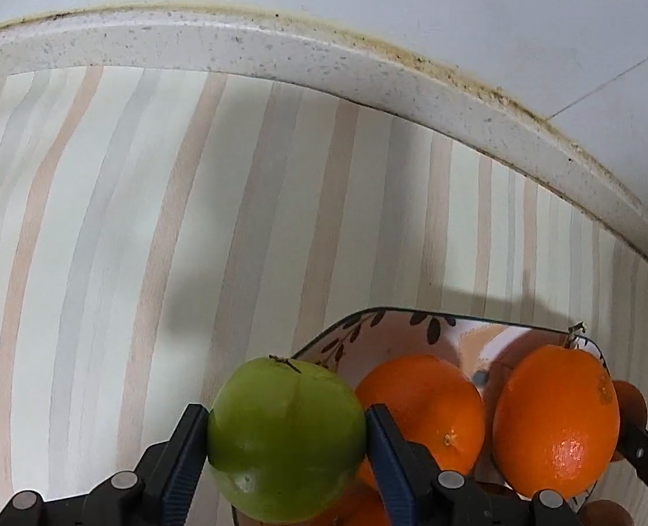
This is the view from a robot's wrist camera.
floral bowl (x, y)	(329,347)
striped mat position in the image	(79,271)
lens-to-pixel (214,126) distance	17.9 centimetres
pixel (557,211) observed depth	23.6 centimetres
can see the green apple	yep
